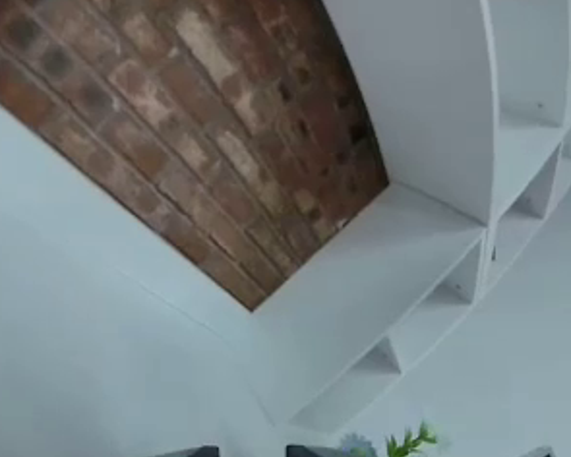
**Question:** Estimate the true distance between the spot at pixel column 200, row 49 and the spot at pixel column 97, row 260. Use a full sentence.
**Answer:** The distance separating the spot at pixel column 200, row 49 and the spot at pixel column 97, row 260 is roughly 13.8 inches.

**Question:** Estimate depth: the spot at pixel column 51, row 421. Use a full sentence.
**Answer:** The spot at pixel column 51, row 421 has a depth from the camera of 5.0 inches.

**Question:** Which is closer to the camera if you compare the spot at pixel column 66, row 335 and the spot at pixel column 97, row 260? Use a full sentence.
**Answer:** Comparing the spot at pixel column 66, row 335 and the spot at pixel column 97, row 260, the smaller distance from the camera belongs to the spot at pixel column 66, row 335.

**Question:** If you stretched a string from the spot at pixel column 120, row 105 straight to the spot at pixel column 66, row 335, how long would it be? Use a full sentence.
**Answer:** The real-world distance between the spot at pixel column 120, row 105 and the spot at pixel column 66, row 335 is approximately 13.4 inches.

